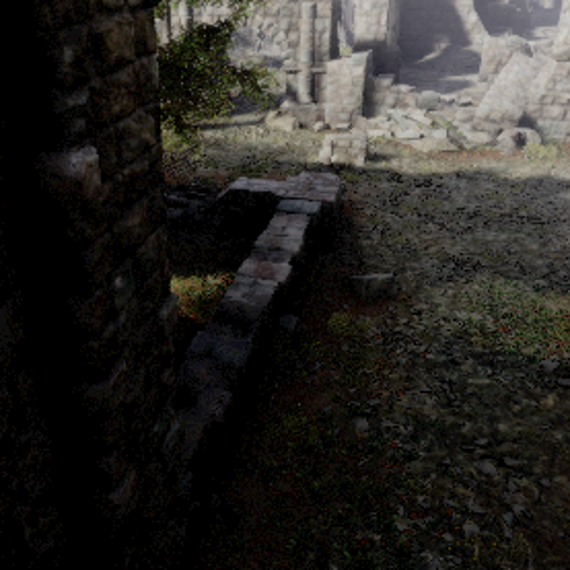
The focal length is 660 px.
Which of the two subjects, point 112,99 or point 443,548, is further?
point 443,548

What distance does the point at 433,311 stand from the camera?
1258cm

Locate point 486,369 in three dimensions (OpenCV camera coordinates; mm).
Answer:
(3119, 1264, 11049)

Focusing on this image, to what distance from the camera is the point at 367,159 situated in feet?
67.4

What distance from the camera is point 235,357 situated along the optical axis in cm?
962

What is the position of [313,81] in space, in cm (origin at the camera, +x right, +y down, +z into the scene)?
(99, -741, 2339)

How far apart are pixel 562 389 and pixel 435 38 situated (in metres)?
24.5

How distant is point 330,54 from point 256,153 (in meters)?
4.92

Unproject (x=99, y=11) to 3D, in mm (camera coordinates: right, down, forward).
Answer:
(-1106, -1640, 3691)

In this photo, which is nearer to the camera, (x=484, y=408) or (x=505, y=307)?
(x=484, y=408)

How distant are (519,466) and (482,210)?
29.4 ft

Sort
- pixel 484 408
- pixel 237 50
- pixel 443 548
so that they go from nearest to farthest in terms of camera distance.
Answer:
pixel 443 548 < pixel 484 408 < pixel 237 50

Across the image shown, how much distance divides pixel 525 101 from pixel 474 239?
367 inches

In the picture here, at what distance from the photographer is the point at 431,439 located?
956cm

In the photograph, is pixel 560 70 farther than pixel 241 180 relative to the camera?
Yes

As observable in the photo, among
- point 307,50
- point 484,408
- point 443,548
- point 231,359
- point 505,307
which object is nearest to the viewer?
point 443,548

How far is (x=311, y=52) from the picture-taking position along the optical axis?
22784 mm

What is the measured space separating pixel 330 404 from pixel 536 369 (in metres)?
3.37

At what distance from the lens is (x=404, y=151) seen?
2110 centimetres

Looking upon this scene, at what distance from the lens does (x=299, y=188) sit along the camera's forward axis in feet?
48.7

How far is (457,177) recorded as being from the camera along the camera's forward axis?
62.2 feet

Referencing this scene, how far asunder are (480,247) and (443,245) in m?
0.77

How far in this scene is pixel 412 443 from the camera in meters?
9.46
